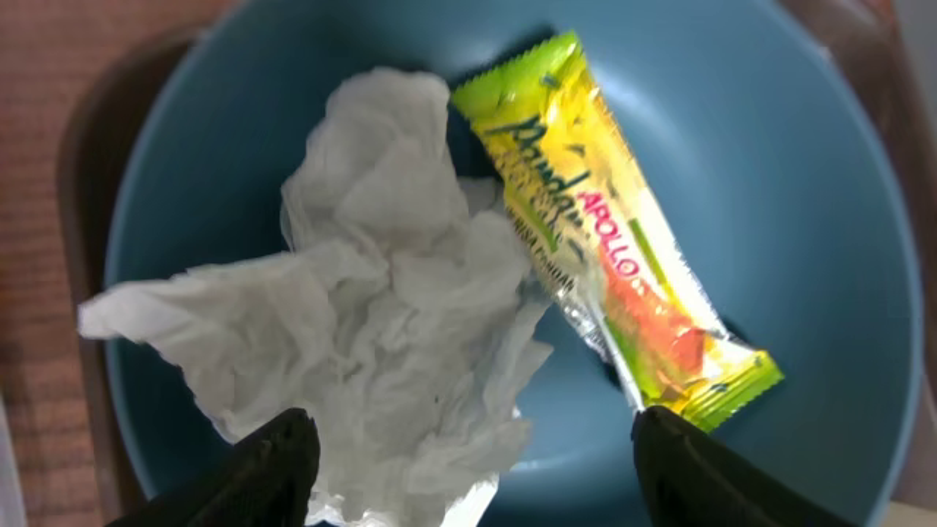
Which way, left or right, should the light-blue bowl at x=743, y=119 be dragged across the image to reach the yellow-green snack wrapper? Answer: left
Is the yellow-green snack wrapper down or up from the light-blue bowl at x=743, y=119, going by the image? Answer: down
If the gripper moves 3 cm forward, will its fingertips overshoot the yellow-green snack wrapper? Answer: no
